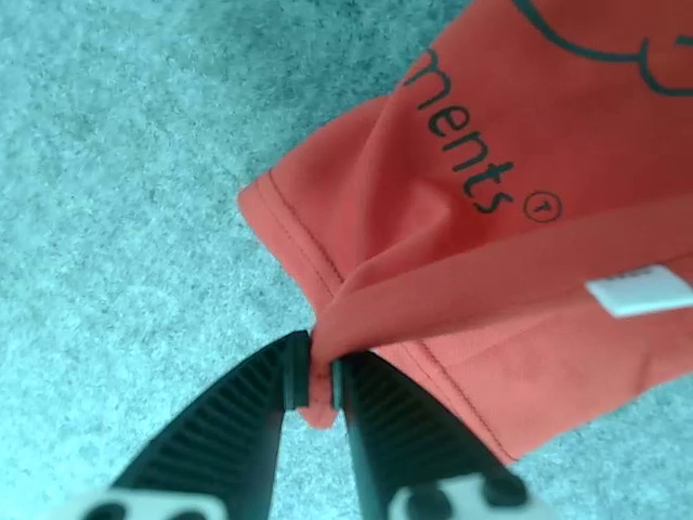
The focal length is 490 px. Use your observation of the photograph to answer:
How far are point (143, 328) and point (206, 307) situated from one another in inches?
1.34

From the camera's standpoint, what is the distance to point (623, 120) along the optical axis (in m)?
0.145

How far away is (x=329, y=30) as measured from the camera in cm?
16.7

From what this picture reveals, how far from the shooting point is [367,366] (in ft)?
0.389

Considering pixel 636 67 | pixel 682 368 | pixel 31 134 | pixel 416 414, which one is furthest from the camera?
pixel 31 134

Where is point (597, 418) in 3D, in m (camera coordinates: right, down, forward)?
(0.099, 0.062, 0.192)

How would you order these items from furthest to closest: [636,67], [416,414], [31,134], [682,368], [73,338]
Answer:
[73,338] → [31,134] → [682,368] → [636,67] → [416,414]

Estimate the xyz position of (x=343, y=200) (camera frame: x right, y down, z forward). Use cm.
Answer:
(0.0, -2.0, 16.3)

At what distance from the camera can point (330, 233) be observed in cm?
16.6

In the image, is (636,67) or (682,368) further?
(682,368)

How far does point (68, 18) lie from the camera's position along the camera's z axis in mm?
179

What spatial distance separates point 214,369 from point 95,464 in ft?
0.312

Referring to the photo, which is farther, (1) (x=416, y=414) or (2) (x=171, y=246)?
(2) (x=171, y=246)

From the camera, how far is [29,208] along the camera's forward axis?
8.26 inches

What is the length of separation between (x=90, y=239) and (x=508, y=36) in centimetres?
17.9

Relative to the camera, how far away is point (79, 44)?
182 millimetres

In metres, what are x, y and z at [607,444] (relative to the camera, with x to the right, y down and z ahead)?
(0.108, 0.075, 0.200)

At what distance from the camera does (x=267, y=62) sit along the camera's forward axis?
0.567 feet

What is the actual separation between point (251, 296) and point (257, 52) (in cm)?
9.4

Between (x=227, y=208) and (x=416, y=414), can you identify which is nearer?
(x=416, y=414)

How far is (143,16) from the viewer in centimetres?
17.5

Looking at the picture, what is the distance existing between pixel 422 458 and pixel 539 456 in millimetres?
143
